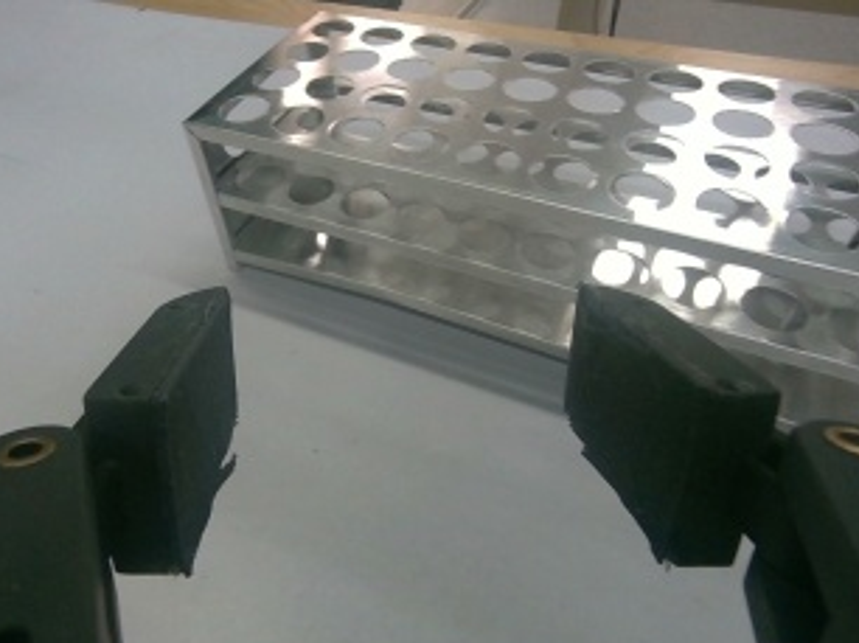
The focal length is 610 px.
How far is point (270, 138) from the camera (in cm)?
20.8
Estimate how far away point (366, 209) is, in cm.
21.6
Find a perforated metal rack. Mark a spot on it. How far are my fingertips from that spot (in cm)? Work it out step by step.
Where the fingertips would meet: pixel (406, 383), depth ≈ 11.2 cm
Perforated metal rack: pixel (453, 172), depth ≈ 18.8 cm
Forward = object depth − fingertip depth = 18.8 − 11.2 = 7.6 cm
Right of the fingertips ≈ 2.1 cm
Down from the fingertips ≈ -5.9 cm
Distance = √(forward² + right² + down²) = √(7.6² + 2.1² + (-5.9)²) = 9.8 cm
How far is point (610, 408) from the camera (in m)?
0.092
